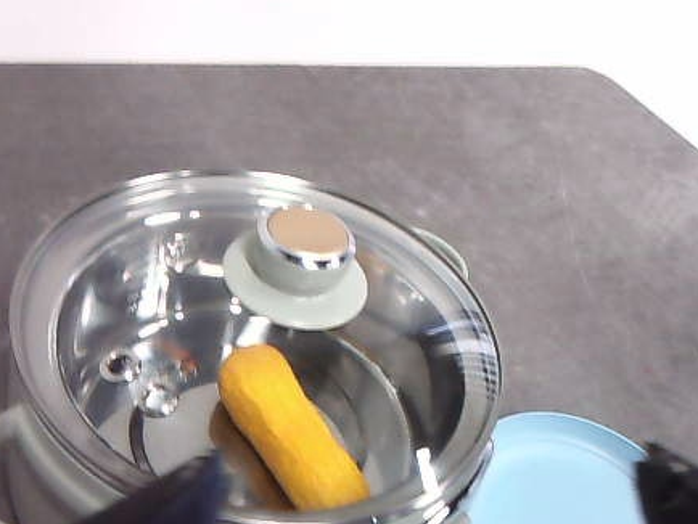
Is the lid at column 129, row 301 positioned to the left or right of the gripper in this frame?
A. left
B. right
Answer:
A
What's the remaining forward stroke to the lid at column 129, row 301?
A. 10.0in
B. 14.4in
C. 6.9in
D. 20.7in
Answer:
A
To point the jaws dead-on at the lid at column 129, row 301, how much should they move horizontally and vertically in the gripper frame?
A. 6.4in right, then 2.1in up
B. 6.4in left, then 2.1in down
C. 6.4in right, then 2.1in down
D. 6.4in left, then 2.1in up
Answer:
B
